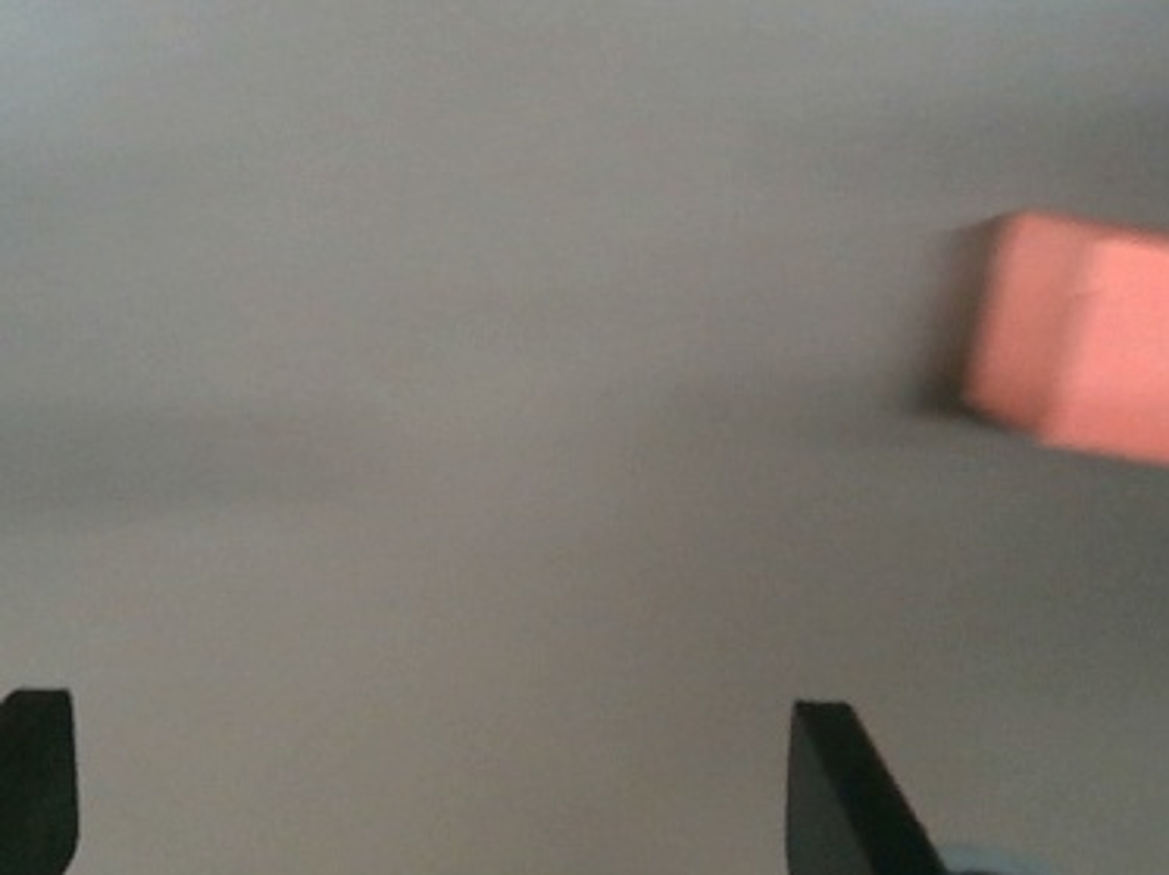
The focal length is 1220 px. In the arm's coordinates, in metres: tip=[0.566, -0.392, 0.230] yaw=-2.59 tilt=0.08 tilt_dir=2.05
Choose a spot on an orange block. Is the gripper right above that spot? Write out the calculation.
Orange block: pixel (1133, 342)
Spot straight below the gripper: (482, 380)
Error right in the image ≈ 0.181 m
Error up in the image ≈ 0.021 m
Image right, in the arm's axes = (cos(yaw), sin(yaw)) = (cos(-2.59), sin(-2.59)) = (-0.852, -0.524)
Image up, in the arm's axes = (-sin(yaw), cos(yaw)) = (0.524, -0.852)
Move = error right × image right + error up × image up = 0.181 × (-0.852, -0.524) + 0.021 × (0.524, -0.852) = (-0.143, -0.113) m
New position = tip + move = (0.566, -0.392) + (-0.143, -0.113) = (0.423, -0.505) m
Distance to move = √((-0.143)² + (-0.113)²) = 0.182 m
Lined up (within 0.02 m)? 0.182 ≥ 0.02, so no
